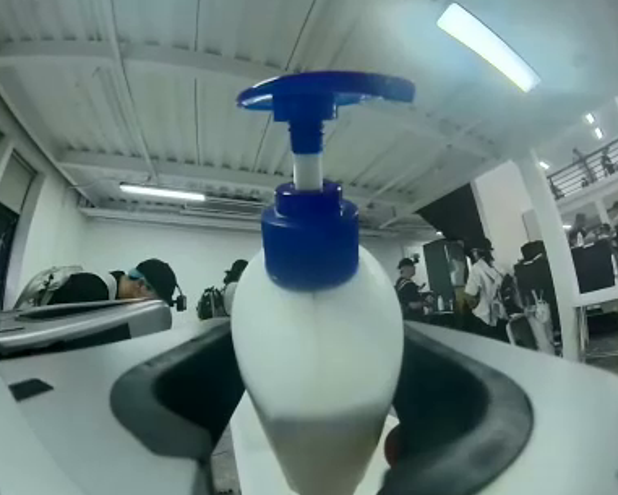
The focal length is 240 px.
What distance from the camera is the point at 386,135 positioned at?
239.8 centimetres

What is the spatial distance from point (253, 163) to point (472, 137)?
2.72 meters

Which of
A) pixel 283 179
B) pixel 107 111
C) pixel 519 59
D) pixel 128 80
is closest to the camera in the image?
pixel 519 59

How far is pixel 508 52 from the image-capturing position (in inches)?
38.21

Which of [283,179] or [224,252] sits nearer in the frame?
[283,179]

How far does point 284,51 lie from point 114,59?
47.91 inches

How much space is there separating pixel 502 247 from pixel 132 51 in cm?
454.0

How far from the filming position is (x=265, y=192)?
3.67 metres

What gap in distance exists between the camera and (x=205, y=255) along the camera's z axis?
4.07 metres

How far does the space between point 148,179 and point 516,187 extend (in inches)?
226.38

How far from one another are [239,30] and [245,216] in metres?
3.00

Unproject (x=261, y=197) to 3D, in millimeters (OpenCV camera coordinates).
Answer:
(-766, -795, 3840)

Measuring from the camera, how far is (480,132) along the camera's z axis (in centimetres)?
228.2

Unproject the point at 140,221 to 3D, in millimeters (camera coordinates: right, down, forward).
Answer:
(-2902, -349, 3761)

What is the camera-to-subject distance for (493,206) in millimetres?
3017

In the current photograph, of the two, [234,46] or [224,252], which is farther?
[224,252]

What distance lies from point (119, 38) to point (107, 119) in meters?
1.07

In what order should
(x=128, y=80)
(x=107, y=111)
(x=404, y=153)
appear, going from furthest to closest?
(x=404, y=153)
(x=107, y=111)
(x=128, y=80)

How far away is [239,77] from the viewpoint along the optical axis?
1403 millimetres

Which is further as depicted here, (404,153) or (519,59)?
(404,153)

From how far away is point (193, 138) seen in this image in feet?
7.65

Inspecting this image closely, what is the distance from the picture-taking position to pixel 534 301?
211.1cm

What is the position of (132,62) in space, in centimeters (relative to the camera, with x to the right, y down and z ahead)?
(-123.8, -118.2, 115.6)
